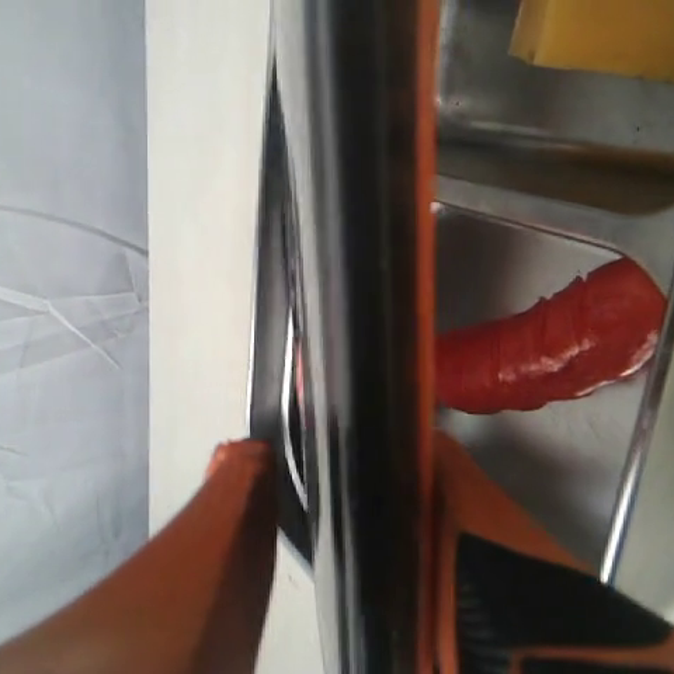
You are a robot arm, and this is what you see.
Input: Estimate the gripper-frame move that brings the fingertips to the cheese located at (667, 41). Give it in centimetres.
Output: right by 7.3 centimetres, up by 7.2 centimetres, forward by 6.6 centimetres
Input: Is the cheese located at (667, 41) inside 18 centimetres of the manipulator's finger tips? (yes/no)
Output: yes
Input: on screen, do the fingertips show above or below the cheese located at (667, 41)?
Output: below
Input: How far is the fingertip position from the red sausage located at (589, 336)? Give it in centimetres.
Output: 8.6 centimetres
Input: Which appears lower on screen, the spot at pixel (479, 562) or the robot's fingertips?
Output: the spot at pixel (479, 562)
